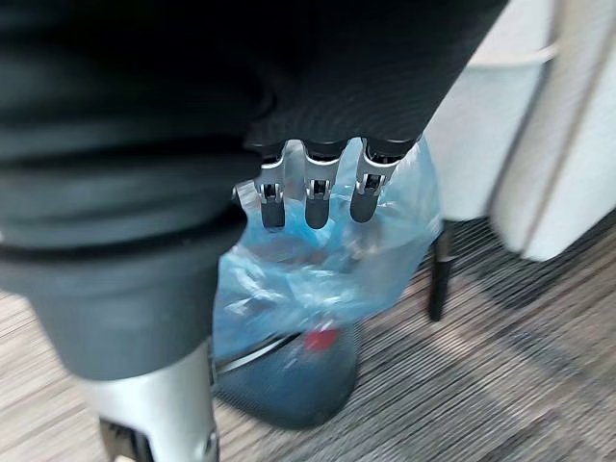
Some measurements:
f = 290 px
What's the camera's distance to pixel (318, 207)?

~17.9 cm

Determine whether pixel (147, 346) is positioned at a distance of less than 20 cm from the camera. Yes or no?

yes

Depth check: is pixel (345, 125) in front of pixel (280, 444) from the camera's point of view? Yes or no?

yes

